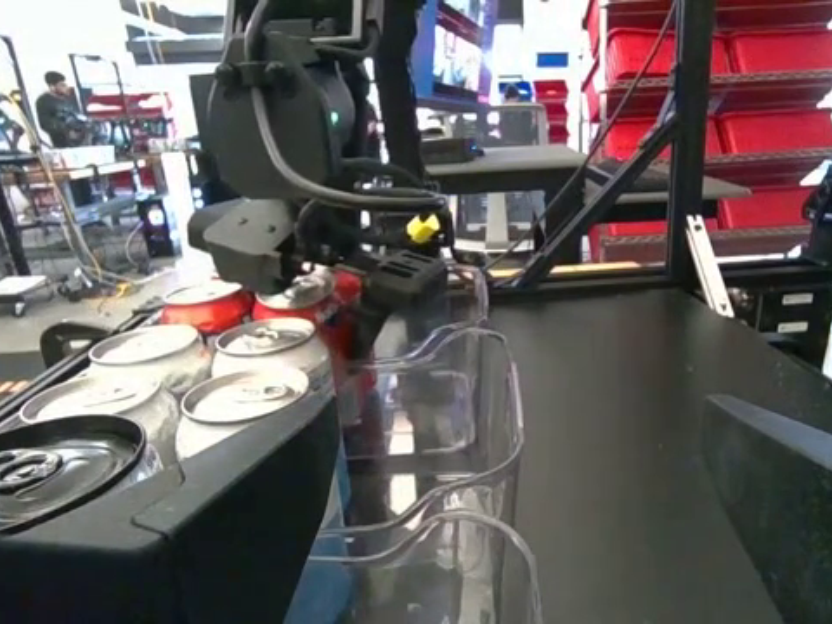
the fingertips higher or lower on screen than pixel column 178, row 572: higher
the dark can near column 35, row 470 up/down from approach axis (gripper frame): 1.2 inches down
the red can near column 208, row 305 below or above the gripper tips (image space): above
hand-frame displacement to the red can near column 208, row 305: 8.0 inches left; 2.8 inches down; 10.9 inches forward
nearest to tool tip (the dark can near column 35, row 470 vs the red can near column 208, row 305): dark can
